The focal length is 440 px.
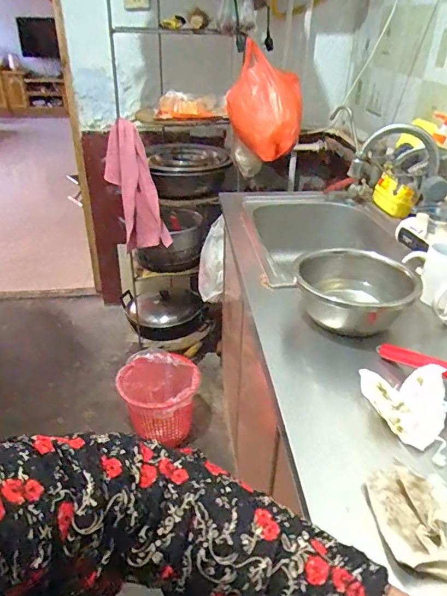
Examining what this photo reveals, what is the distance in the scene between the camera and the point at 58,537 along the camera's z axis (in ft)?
0.751

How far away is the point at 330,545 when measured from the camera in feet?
0.868

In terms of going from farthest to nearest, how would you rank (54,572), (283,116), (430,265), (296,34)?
(296,34)
(283,116)
(430,265)
(54,572)

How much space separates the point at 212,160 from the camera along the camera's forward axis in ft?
5.040

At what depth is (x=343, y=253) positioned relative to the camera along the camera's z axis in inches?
29.13

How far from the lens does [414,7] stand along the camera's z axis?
1.289 meters

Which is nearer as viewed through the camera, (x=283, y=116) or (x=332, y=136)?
(x=283, y=116)

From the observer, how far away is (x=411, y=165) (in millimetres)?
895

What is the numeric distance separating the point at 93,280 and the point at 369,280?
1.740 meters

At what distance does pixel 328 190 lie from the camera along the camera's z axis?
1.254m

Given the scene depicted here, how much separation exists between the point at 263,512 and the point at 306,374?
48.7 centimetres

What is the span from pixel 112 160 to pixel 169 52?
1.799 feet

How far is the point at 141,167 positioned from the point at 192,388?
69.1 centimetres

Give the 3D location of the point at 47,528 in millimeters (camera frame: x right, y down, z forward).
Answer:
(-91, 119, 227)

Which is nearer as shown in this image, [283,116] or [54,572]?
[54,572]

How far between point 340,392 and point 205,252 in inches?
36.10

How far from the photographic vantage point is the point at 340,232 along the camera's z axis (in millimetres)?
1298

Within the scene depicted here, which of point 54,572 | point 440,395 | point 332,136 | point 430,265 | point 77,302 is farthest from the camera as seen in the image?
point 77,302

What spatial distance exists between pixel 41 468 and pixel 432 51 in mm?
1386

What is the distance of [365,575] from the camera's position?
0.248 metres

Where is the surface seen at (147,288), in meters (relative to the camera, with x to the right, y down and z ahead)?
(-0.317, -0.038, 1.839)

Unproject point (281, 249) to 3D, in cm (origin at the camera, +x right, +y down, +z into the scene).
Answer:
(17.5, -14.7, 132.1)

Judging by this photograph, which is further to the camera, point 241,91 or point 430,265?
point 241,91
